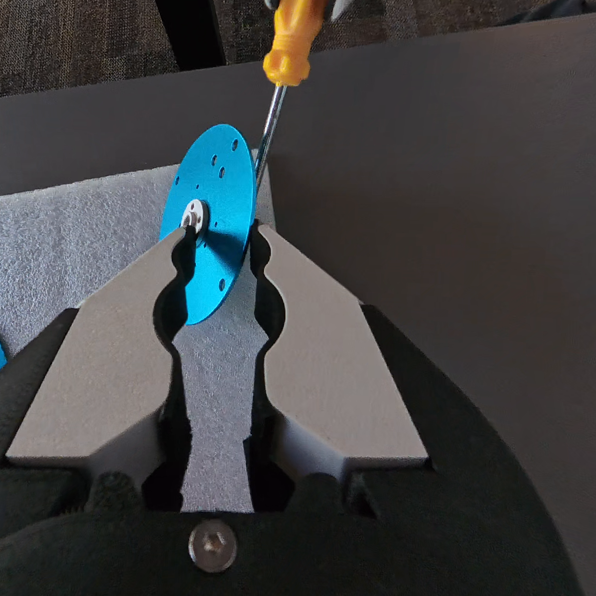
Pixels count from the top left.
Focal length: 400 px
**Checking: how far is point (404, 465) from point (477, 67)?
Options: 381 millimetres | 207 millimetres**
207 millimetres

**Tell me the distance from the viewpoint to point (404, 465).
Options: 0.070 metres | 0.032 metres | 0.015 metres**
0.070 metres

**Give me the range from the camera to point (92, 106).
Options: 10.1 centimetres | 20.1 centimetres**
20.1 centimetres

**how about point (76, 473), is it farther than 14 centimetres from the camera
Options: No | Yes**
No

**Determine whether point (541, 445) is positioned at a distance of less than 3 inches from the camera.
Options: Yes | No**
No

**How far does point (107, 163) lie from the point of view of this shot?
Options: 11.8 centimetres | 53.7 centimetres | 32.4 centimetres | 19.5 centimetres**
19.5 centimetres

